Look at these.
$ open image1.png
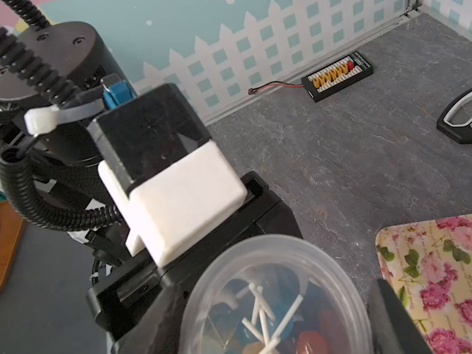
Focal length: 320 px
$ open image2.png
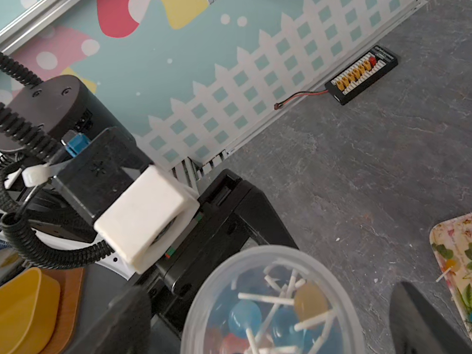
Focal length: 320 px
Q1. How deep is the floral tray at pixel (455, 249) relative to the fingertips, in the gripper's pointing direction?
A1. 25.9cm

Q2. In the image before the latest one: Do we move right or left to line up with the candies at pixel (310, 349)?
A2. right

